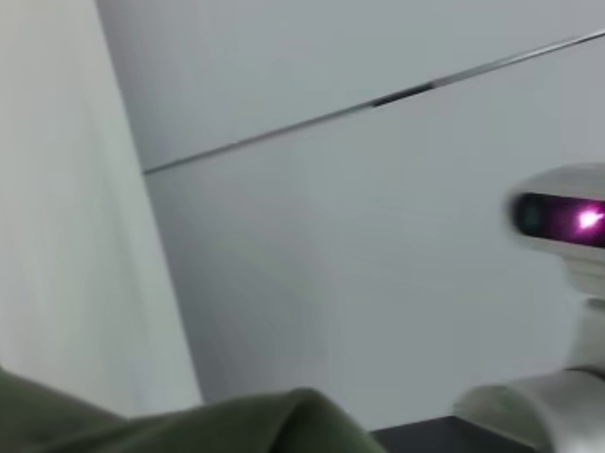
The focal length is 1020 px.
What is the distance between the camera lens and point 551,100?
666 mm

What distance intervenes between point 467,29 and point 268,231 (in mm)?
180

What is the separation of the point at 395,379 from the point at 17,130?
0.32 m

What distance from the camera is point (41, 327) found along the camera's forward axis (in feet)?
1.46

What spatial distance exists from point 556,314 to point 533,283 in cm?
2.4

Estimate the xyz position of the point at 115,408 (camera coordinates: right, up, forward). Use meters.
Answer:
(-0.094, -0.092, 0.509)

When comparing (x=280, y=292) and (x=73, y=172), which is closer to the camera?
(x=73, y=172)

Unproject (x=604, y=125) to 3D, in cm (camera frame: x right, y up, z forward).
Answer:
(18.6, 6.2, 66.3)

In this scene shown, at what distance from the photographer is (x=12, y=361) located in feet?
1.34

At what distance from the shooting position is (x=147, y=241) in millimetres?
639

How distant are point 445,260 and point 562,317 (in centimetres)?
8.1

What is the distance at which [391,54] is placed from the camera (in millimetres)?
675

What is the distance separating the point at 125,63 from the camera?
0.69m

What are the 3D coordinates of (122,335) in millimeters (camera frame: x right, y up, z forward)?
(-97, -59, 547)

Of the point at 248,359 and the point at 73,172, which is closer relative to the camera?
the point at 73,172

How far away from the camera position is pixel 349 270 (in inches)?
27.01

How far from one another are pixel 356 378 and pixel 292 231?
107 mm

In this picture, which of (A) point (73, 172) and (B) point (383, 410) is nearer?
(A) point (73, 172)

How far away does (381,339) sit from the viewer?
685mm

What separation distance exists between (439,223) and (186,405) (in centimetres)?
20.2

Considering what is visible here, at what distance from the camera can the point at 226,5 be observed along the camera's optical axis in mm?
684
